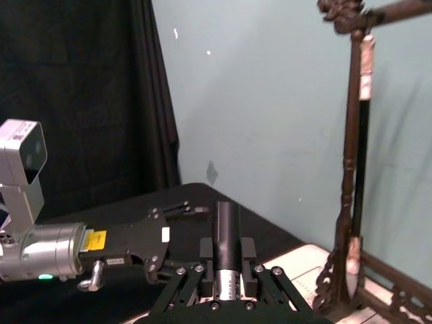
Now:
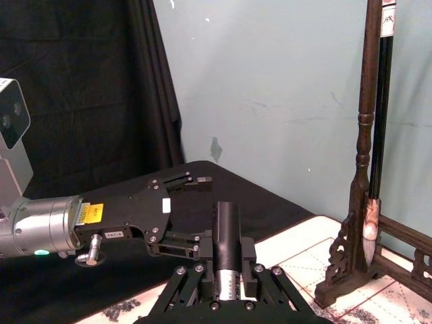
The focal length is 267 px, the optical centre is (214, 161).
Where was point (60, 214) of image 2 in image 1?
[66, 240]
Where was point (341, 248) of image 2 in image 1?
[327, 279]
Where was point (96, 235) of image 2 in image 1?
[98, 261]
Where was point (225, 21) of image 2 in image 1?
[225, 56]
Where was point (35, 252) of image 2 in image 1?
[39, 276]
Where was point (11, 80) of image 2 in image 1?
[35, 123]
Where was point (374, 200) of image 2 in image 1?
[356, 238]
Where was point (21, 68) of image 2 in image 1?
[26, 90]
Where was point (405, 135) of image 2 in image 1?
[386, 175]
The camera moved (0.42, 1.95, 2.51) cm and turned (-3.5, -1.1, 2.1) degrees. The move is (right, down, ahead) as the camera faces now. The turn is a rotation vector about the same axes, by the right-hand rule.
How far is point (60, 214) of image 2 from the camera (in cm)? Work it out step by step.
Match in image 1: (66, 240)
Lens distortion: small
Corrected for the turn = (66, 240) rotated by (3.5, 1.1, -2.1) degrees = (78, 227)
Shift in x = 78 − 60 = 18 px
Pixels from centre = 78 − 214 = -136 px
Depth = (focal length × move right − pixels from centre × move ahead) / shift = (267 × 0.42 − (-136) × 2.51) / 18 = (112.14 − (-341.36)) / 18 = 453.5 / 18 = 25.2 cm
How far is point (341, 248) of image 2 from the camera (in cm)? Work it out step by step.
Match in image 1: (327, 279)
Lens distortion: small
Corrected for the turn = (327, 279) rotated by (3.5, 1.1, -2.1) degrees = (334, 257)
Shift in y = 257 − 248 = 9 px, too small to triangulate
Depth ≈ 28.8 cm
